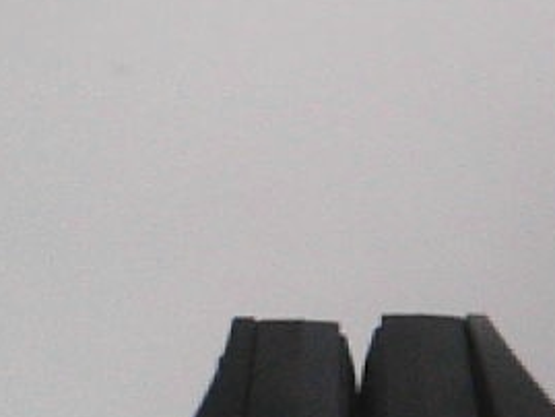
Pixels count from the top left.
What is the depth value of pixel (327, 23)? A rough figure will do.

33 in

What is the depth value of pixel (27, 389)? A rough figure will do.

34 in

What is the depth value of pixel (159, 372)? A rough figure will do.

34 in

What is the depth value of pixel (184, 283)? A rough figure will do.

34 in

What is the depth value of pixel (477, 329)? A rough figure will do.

4 in

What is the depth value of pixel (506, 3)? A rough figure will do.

33 in

